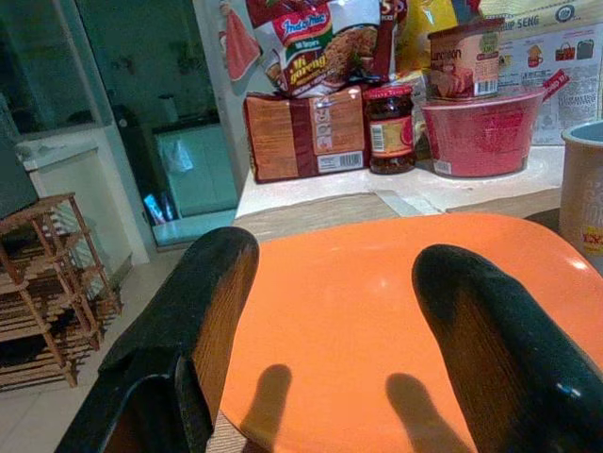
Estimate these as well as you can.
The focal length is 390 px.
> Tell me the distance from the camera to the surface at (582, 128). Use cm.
24.0 centimetres
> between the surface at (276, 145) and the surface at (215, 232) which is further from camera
The surface at (276, 145)
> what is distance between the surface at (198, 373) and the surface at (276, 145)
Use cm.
49.3 centimetres
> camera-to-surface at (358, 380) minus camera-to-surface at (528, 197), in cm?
-18.4 centimetres
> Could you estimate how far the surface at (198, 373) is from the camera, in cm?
6.3 centimetres
